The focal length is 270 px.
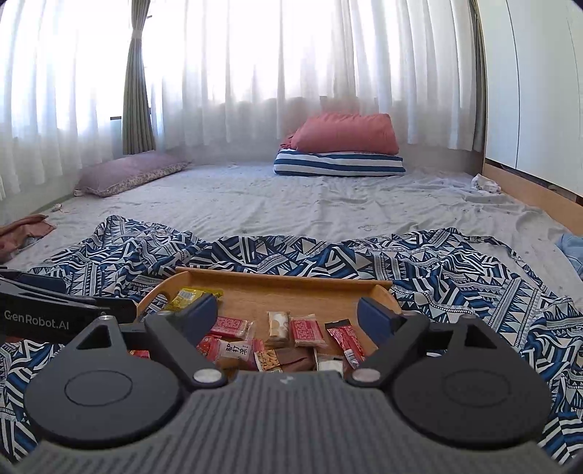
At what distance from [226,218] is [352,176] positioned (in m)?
0.729

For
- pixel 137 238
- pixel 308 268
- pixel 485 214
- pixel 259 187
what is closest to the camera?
pixel 308 268

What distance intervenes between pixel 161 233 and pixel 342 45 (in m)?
1.460

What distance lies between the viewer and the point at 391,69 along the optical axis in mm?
1336

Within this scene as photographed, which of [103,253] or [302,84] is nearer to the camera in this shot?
[103,253]

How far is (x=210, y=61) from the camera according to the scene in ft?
4.756

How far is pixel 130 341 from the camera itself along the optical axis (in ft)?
0.242

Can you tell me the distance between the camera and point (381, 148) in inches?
48.59

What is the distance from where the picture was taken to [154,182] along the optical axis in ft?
4.411

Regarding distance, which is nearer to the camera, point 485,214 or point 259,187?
point 485,214

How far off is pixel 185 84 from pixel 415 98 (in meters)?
1.463

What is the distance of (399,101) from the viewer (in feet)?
4.589

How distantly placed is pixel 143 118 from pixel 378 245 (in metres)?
1.701

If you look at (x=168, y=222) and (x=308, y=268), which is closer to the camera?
(x=308, y=268)

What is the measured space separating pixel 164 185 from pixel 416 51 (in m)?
1.636

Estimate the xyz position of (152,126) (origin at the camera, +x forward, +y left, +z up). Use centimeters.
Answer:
(163.5, 95.1, 74.2)

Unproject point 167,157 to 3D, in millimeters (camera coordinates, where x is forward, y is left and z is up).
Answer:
(1537, 759, 471)

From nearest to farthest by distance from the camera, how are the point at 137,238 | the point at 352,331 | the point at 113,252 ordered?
the point at 352,331 → the point at 113,252 → the point at 137,238

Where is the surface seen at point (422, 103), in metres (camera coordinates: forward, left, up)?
(1.370, -0.810, 0.780)

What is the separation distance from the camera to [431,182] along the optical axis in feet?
3.706

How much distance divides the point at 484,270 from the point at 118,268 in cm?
77.6

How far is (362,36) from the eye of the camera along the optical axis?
127.3 centimetres

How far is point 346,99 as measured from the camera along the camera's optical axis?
1480 millimetres
